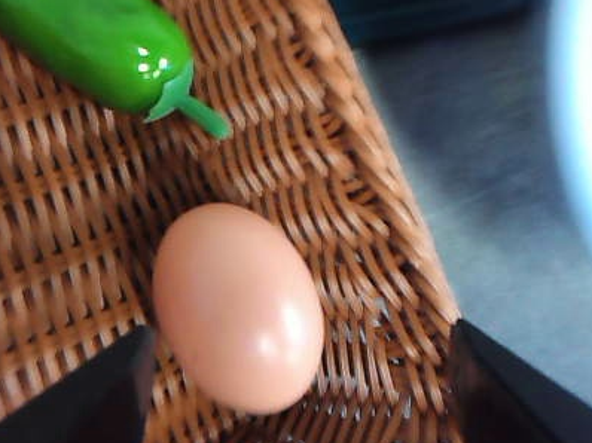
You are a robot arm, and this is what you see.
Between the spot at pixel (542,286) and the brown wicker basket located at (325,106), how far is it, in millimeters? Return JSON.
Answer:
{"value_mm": 166}
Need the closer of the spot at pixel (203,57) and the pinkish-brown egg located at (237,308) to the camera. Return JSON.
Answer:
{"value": "pinkish-brown egg located at (237,308)"}
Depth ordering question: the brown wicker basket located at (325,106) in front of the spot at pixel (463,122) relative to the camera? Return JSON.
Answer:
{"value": true}
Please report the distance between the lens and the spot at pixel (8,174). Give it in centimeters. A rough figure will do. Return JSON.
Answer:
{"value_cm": 19}
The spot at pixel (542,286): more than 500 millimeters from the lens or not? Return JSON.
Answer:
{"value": false}
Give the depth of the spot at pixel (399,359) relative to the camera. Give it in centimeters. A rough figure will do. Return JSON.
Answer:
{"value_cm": 20}
